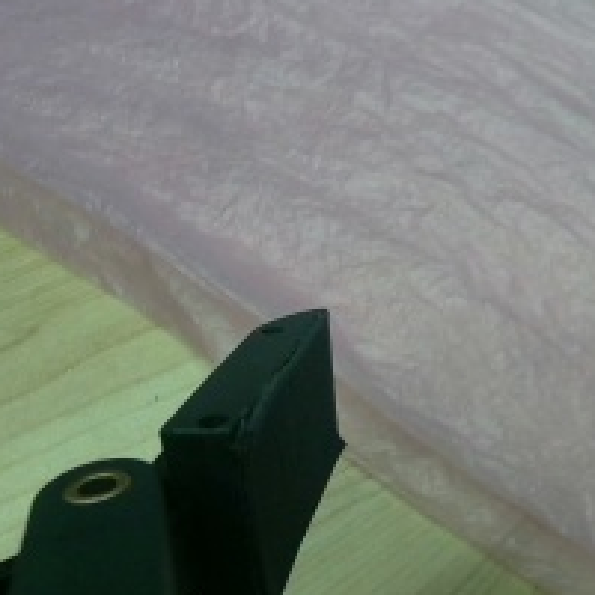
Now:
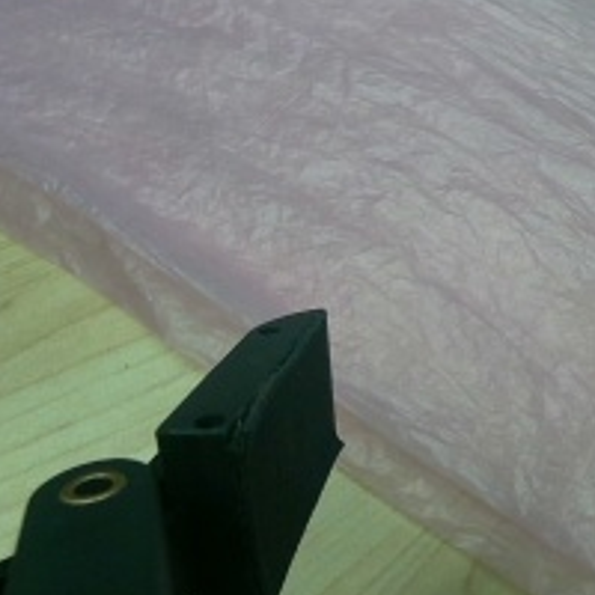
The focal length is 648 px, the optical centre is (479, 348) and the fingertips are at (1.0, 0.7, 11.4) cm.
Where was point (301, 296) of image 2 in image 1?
[354, 315]
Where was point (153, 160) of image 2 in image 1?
[193, 175]
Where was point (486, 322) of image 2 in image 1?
[545, 340]
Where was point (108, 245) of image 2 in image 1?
[151, 265]
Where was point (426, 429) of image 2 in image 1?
[494, 456]
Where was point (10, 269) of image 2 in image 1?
[36, 293]
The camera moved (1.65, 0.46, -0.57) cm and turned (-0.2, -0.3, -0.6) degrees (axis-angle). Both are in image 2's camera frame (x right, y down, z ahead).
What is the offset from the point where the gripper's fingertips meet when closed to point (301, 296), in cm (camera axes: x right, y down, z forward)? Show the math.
In image 1: (354, 315)
Lens distortion: small
Corrected for the turn = (354, 315) rotated by (0.2, 0.3, 0.6) degrees = (358, 311)
Parallax in x = 358 - 301 = 57 px
Pixels from centre = 358 - 479 = -121 px
Depth = (focal length × move right - pixels from centre × move ahead) / parallax = (648 × 1.65 - (-121) × (-0.57)) / 57 = (1069.2 - 68.97) / 57 = 1000.23 / 57 = 17.5 cm
Right of the camera = (x - centre x) × depth / focal length = (301 - 479) × 17.5 / 648 = -4.8 cm
Down from the camera = (y - centre y) × depth / focal length = (296 - 348) × 17.5 / 648 = -1.4 cm
From the fingertips = (right, down, depth) - fingertips = (-4.8, -1.4, 17.5) - (1.0, 0.7, 11.4) = (-5.8, -2.1, 6.1) cm
Would closing now pinch that exact spot? no
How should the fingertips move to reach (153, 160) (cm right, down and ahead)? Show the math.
In image 1: (193, 175)
Lens distortion: small
Corrected for the turn = (193, 175) rotated by (0.2, 0.3, 0.6) degrees = (199, 170)
Parallax in x = 199 - 153 = 46 px
Pixels from centre = 199 - 479 = -280 px
Depth = (focal length × move right - pixels from centre × move ahead) / parallax = (648 × 1.65 - (-280) × (-0.57)) / 46 = (1069.2 - 159.6) / 46 = 909.6 / 46 = 19.8 cm
Right of the camera = (x - centre x) × depth / focal length = (153 - 479) × 19.8 / 648 = -10.0 cm
Down from the camera = (y - centre y) × depth / focal length = (160 - 348) × 19.8 / 648 = -5.7 cm
From the fingertips = (right, down, depth) - fingertips = (-10.0, -5.7, 19.8) - (1.0, 0.7, 11.4) = (-11.0, -6.4, 8.4) cm
Would closing now pinch that exact spot? no
